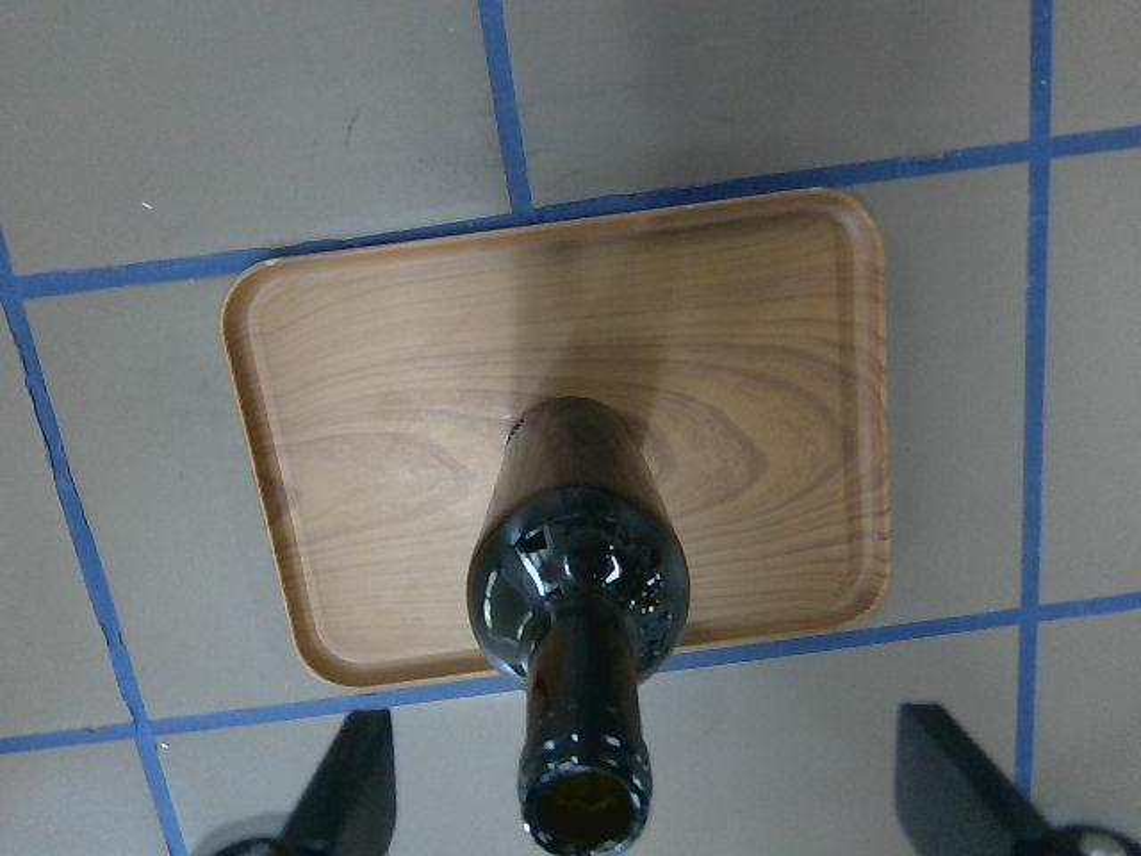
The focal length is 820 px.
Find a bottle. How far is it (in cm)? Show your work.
Pixel: (576, 575)
Edge pixels: (473, 626), (681, 626)
Span in the image = 681 - 473 = 208 px
Physical span ≈ 6.6 cm
Depth = focal length × physical span / span in the image = 820 × 6.6 / 208 = 26.0 cm
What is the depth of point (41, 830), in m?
0.474
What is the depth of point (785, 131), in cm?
39.0
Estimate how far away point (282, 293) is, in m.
0.401
